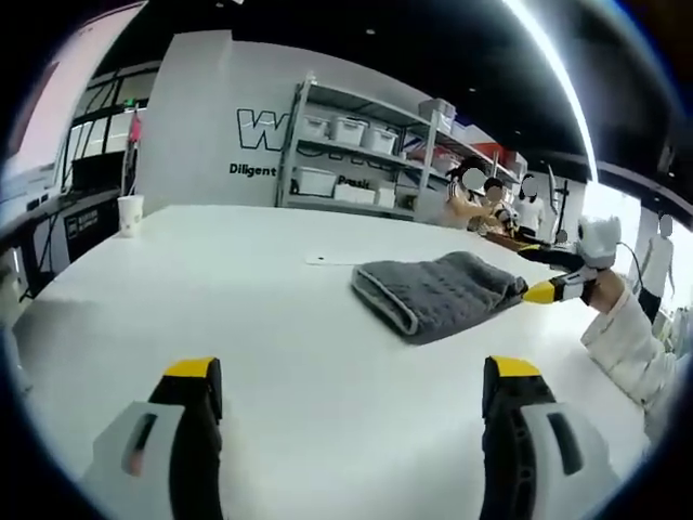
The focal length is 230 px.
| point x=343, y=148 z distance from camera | 210.4 centimetres |
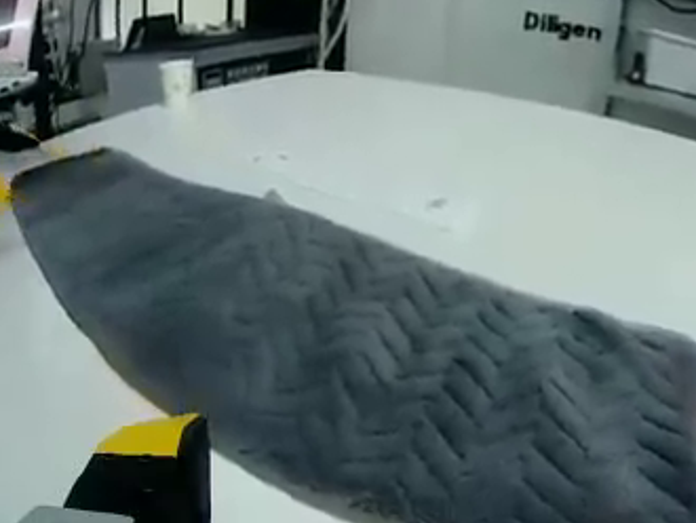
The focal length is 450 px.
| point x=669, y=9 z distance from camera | 159.5 centimetres |
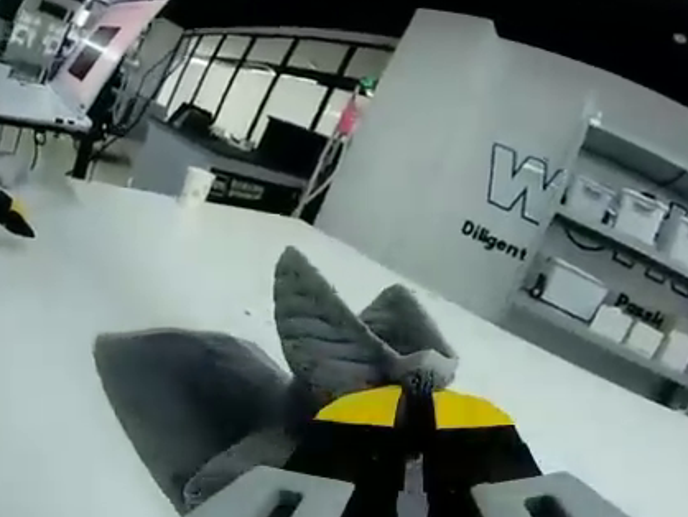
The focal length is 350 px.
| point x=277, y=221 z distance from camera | 101.8 centimetres |
